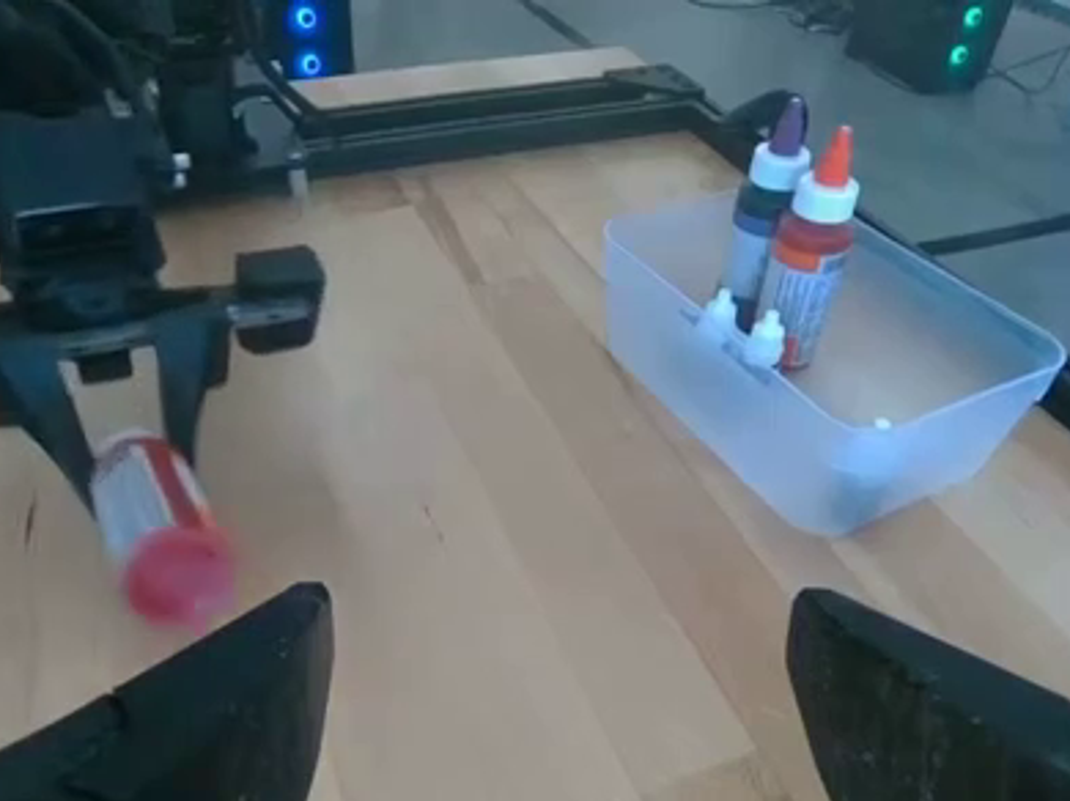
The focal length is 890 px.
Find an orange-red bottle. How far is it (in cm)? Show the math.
Location: (813, 242)
Edges: (785, 325), (850, 130)
Span in pixels = sqrt((850 - 785)^2 + (325 - 130)^2) = 206 px
Physical span ≈ 9.4 cm
Depth = focal length * physical span / span in pixels = 890 * 9.4 / 206 = 40.6 cm
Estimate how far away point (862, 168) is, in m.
2.683
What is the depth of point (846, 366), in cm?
46.7
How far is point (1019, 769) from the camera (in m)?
0.068
